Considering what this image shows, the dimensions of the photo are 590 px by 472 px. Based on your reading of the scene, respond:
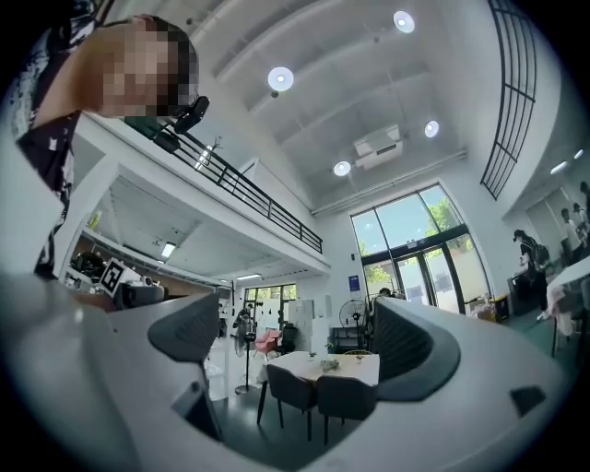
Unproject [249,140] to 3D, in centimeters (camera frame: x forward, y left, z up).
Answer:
(360.3, 133.2, 277.2)

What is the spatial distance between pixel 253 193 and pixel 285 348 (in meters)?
4.605

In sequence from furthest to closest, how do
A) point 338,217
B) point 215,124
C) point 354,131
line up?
point 338,217 → point 354,131 → point 215,124

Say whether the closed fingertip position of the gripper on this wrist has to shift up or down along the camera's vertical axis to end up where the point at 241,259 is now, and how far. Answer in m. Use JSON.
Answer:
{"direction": "down", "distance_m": 0.758}

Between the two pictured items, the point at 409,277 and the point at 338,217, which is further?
the point at 338,217

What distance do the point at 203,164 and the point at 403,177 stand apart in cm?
578.4

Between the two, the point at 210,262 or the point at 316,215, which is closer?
the point at 210,262

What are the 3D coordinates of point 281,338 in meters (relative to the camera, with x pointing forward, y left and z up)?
(3.996, 0.411, -3.564)

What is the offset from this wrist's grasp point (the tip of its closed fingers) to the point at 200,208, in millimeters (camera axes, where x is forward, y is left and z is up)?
(1665, 1342, 404)

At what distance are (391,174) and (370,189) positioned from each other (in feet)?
3.200

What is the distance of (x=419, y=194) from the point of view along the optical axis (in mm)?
3846

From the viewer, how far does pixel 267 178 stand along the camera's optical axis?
13.364 feet

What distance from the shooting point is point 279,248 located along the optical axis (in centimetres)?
295.2

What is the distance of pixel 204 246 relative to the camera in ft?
10.288

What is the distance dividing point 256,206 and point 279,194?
128.8cm

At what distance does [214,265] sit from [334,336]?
4516 mm

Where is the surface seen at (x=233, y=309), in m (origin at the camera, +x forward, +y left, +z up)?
(1.743, 0.858, -1.090)

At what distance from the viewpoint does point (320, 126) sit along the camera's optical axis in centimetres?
372.6

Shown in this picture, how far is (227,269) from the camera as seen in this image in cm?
480.6

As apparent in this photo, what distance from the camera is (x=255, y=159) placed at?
398.1cm

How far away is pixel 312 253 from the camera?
3871mm

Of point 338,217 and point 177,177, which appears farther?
point 338,217

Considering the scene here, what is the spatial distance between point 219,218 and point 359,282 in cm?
406.7

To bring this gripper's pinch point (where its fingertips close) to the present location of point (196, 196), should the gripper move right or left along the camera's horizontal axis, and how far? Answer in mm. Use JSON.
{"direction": "left", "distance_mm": 1408}

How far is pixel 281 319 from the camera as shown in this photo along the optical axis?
4939 mm

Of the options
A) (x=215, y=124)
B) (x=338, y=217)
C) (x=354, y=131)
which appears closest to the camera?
(x=215, y=124)

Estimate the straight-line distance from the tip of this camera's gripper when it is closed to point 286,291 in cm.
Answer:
584.1
